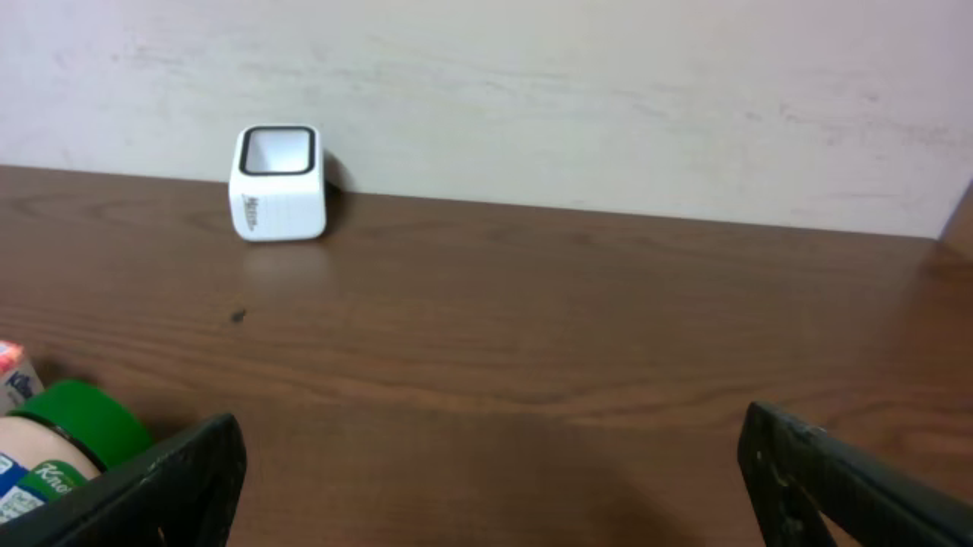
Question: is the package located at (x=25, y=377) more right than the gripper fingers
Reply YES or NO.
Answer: NO

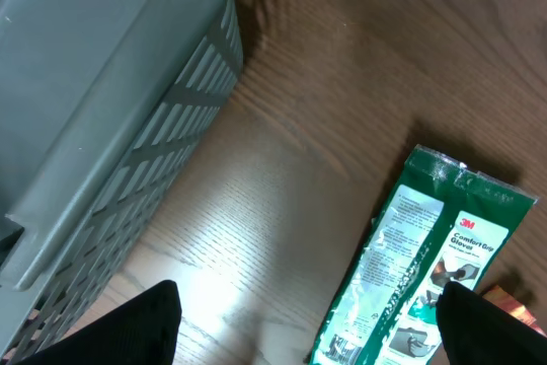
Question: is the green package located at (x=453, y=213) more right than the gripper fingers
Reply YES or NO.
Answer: YES

